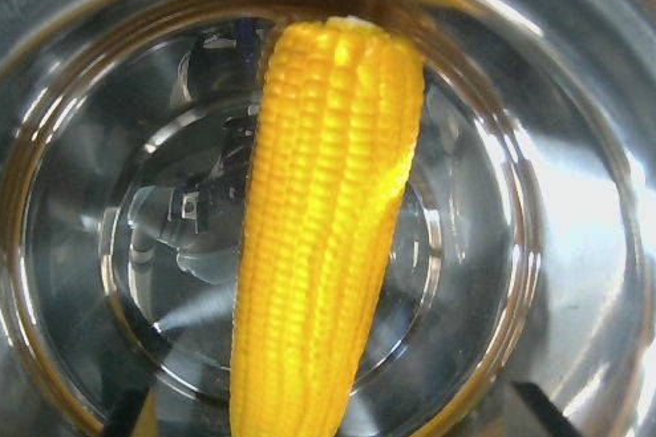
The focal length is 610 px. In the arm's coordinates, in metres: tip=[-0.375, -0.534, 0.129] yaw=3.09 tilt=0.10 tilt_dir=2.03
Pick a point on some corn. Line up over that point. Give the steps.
Corn: pixel (343, 93)
Going straight down, the gripper lands at: (310, 342)
Gap right in the picture ≈ 0.009 m
Gap up in the picture ≈ 0.079 m
Picture right, in the arm's axes = (cos(yaw), sin(yaw)) = (cos(3.09), sin(3.09)) = (-0.999, 0.052)
Picture up, in the arm's axes = (-sin(yaw), cos(yaw)) = (-0.052, -0.999)
Move = gap right × picture right + gap up × picture up = 0.009 × (-0.999, 0.052) + 0.079 × (-0.052, -0.999) = (-0.013, -0.078) m
New position = tip + move = (-0.375, -0.534) + (-0.013, -0.078) = (-0.388, -0.612) m
Distance to move = √((-0.013)² + (-0.078)²) = 0.079 m
Lined up to begin with (within 0.02 m)? 0.079 ≥ 0.02, so no
